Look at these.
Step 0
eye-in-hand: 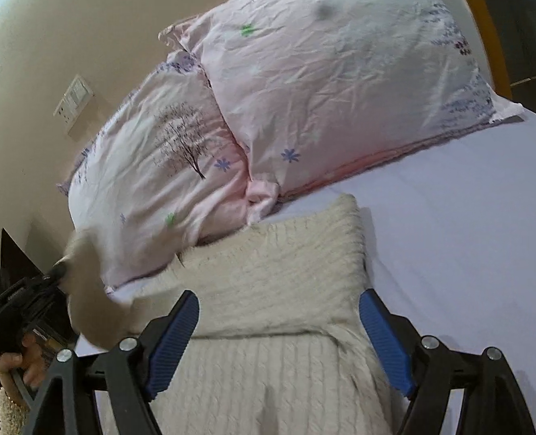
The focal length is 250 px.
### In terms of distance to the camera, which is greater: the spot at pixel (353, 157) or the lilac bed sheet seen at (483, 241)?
the spot at pixel (353, 157)

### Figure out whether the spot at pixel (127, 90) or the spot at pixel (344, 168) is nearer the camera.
the spot at pixel (344, 168)

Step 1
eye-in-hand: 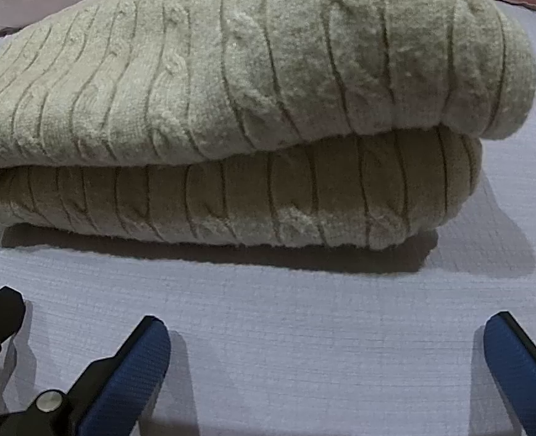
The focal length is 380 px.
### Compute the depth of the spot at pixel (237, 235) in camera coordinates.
roughly 12.0 centimeters

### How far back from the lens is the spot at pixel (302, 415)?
roughly 9.8 centimeters

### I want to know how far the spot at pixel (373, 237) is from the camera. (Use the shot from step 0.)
roughly 24.4 centimeters

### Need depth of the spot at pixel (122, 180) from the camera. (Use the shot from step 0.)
roughly 41.1 centimeters

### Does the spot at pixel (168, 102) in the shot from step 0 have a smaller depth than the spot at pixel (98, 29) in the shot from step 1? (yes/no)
no

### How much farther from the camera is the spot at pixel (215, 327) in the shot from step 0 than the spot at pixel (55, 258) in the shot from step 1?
11.9 centimeters

